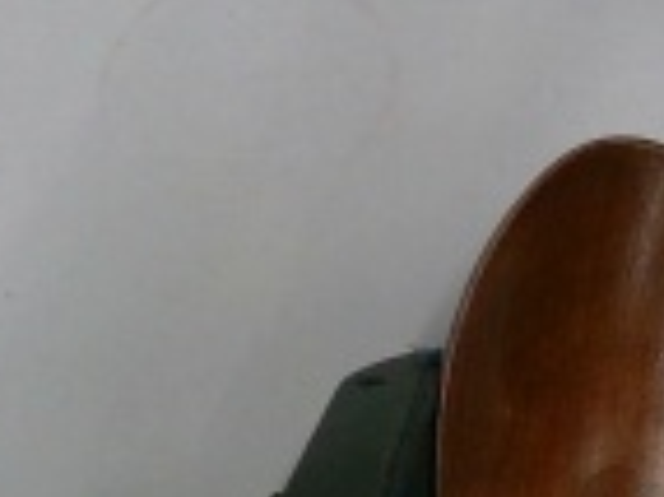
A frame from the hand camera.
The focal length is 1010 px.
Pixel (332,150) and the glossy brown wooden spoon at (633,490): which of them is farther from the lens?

pixel (332,150)

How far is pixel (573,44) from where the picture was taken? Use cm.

13.8 cm

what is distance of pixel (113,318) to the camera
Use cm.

13.0 cm

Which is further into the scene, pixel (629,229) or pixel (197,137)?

pixel (197,137)

